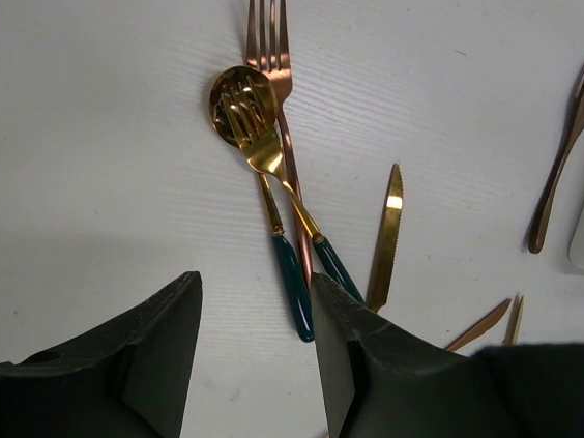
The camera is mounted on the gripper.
**Question:** If the gold knife near (388,228) is towed to the right on screen, is it being pulled toward the copper fork near (267,57)?
a. yes
b. no
**Answer:** b.

**Question:** In this photo, which edge of the copper fork near (267,57) faces toward the gold knife near (388,228): left or right?
a. right
b. left
**Answer:** a.

